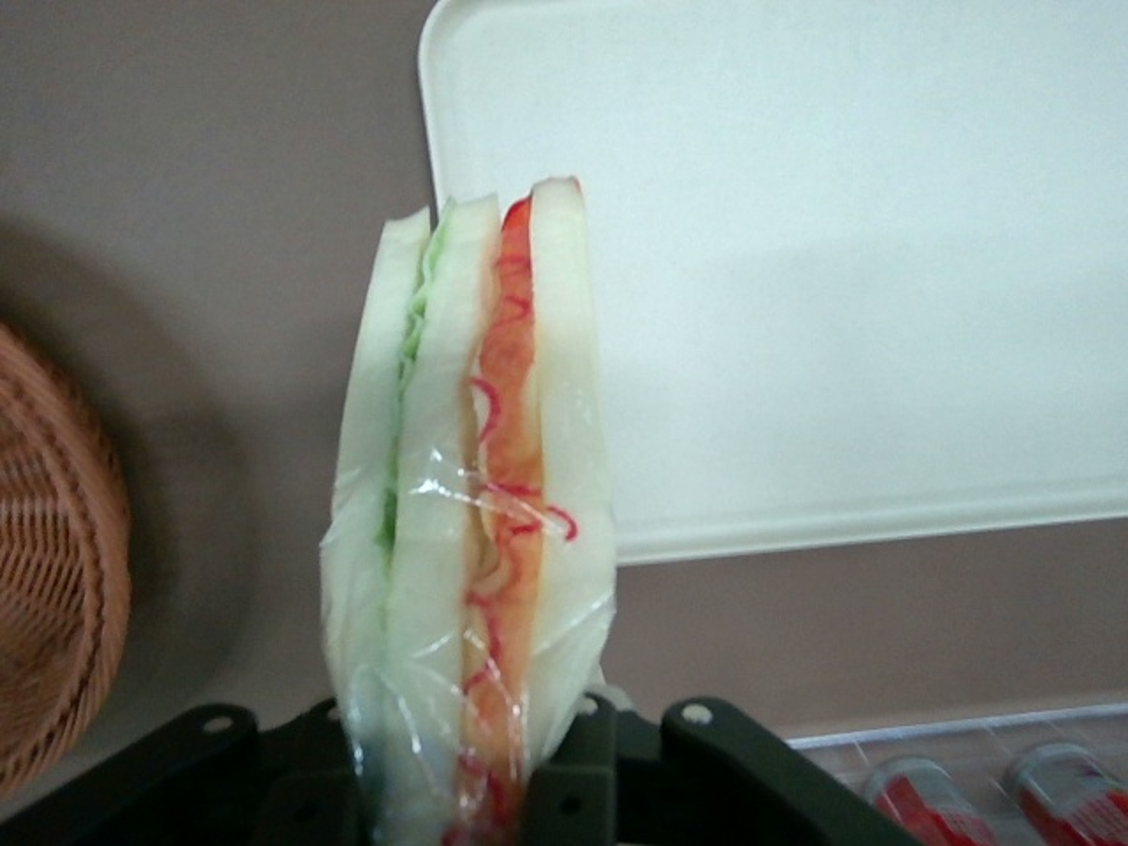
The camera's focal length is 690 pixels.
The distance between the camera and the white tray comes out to 319 millimetres.
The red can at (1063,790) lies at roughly 370 millimetres from the camera.
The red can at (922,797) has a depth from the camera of 370 millimetres.
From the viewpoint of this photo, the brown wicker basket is 334 millimetres away.
